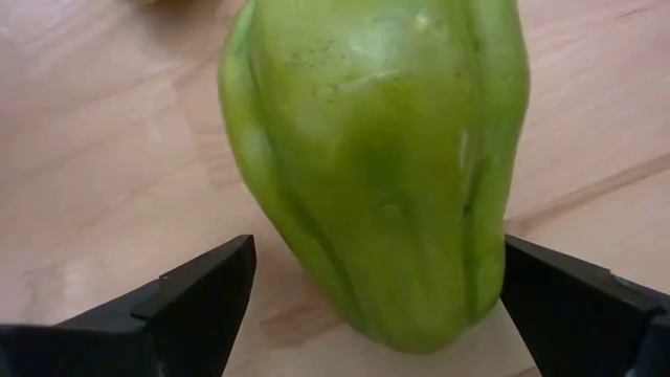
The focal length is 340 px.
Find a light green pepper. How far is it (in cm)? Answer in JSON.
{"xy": [377, 157], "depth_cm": 6.1}
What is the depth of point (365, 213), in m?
0.067
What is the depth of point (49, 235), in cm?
11.9
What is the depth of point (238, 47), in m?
0.072
